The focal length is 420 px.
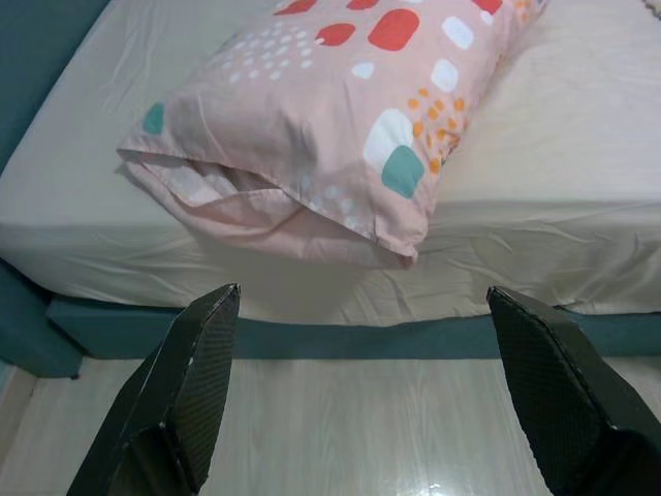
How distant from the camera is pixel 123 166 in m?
0.594

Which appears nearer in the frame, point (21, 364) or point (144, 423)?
point (144, 423)

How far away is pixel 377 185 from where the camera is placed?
42.0cm

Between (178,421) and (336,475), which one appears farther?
(336,475)

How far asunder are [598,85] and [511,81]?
147mm

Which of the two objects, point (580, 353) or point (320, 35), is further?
point (320, 35)

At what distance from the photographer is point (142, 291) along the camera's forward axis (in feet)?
2.044

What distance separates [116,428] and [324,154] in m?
0.381

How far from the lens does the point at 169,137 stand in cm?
52.5

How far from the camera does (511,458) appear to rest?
77.1cm

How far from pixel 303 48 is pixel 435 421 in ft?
2.298

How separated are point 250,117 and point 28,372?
2.389 ft

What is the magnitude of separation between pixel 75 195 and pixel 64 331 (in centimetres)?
35.0

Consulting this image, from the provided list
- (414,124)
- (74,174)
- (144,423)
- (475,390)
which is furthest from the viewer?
(475,390)

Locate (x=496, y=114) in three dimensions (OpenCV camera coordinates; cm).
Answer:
(23.4, -19.3, 59.3)

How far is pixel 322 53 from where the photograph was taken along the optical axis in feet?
1.545

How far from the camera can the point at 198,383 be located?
0.079 m

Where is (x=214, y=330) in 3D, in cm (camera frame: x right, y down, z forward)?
(-2.7, 1.9, 9.1)

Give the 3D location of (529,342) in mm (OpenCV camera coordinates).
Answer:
(44, 21, 92)

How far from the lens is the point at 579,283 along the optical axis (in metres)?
0.628

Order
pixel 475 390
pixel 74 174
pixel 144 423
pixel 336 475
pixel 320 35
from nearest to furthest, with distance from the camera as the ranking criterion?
pixel 144 423 → pixel 320 35 → pixel 74 174 → pixel 336 475 → pixel 475 390

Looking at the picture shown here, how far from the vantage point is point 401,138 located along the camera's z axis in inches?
16.82

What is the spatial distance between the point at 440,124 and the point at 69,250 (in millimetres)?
515
